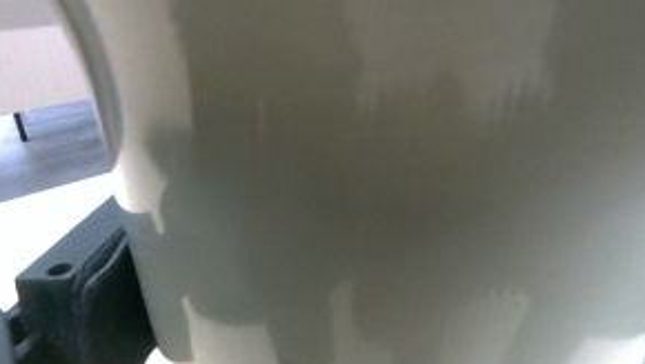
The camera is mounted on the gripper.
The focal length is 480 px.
I'd like the distance from the camera to the point at column 87, row 345. [centimeters] Roughly is fine.

Maybe 7 centimeters.

The point at column 70, row 125: how much farther than the point at column 98, row 169, in centimeters? Roughly is fine.

Approximately 32 centimeters.

i need the depth for the point at column 76, row 134
[centimeters] Roughly is fine.

Looks like 207 centimeters.

Is the point at column 121, row 265 at a shallower depth than the point at column 34, row 147? Reply YES or NO.

YES.

At what distance from the camera does the point at column 25, row 309 appear, in centimeters? Roughly is fine.

Approximately 7 centimeters.

